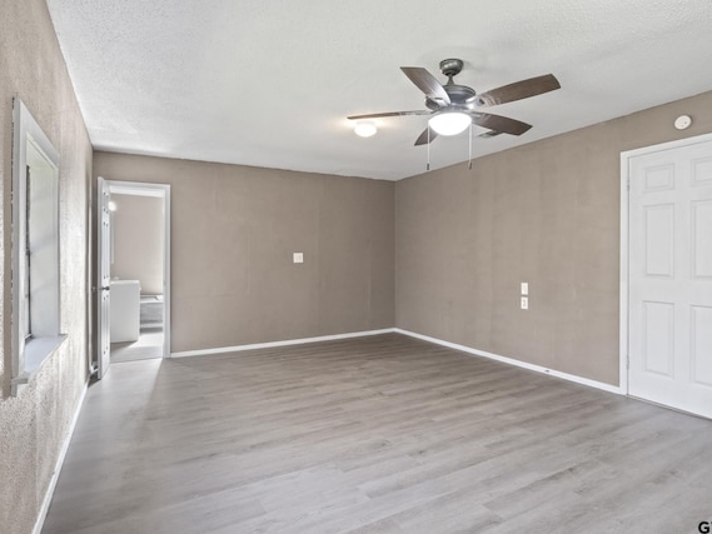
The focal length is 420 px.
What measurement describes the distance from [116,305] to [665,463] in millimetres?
6358

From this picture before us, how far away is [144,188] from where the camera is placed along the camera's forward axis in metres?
5.14

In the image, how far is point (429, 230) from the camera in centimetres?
611

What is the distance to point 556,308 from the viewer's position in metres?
4.31

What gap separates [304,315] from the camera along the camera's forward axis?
6.09m

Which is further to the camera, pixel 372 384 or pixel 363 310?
pixel 363 310

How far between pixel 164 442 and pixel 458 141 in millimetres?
3855

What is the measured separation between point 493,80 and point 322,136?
6.24ft

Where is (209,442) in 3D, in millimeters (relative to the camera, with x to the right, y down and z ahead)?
(-979, 1174, 2848)

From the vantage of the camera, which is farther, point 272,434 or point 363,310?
point 363,310

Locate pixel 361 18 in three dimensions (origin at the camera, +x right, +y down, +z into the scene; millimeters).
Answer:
(27, -1289, 2186)

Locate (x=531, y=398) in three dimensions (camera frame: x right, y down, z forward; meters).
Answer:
(1.54, 1.15, 3.67)

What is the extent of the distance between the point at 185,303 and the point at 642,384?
4.95 meters

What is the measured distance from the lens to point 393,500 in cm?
216

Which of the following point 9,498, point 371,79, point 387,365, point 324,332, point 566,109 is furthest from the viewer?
point 324,332

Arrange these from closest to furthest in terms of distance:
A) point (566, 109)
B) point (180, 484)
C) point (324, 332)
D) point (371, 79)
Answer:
point (180, 484)
point (371, 79)
point (566, 109)
point (324, 332)

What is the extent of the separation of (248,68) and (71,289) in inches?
76.9

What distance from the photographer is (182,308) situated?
531 centimetres

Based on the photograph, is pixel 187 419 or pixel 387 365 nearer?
pixel 187 419

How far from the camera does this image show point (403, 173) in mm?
6202

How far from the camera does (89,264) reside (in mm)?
4170

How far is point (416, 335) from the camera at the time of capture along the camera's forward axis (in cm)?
641

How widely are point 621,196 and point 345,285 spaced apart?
3.81 meters
